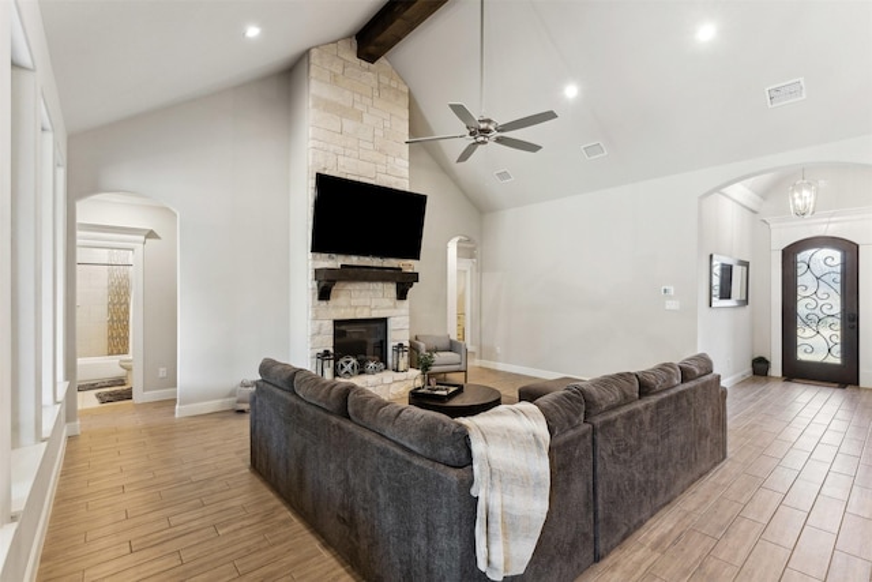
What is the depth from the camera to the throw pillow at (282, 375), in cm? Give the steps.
Opposite edges: (258, 368), (294, 380)
True size parallel to the image plane ≈ 26.1 cm
Size in the image = √((294 - 258)² + (380 - 368)²) = 38 px
Focal length ≈ 430 px
Distance from the camera = focal length × true size / size in the image = 430 × 26.1 / 38 = 295.3 cm
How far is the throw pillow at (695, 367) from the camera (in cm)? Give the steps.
Opposite edges: (680, 372), (712, 361)
True size parallel to the image plane ≈ 25.4 cm
Size in the image = √((712 - 680)² + (372 - 361)²) = 34 px
Distance from the camera = focal length × true size / size in the image = 430 × 25.4 / 34 = 321.2 cm
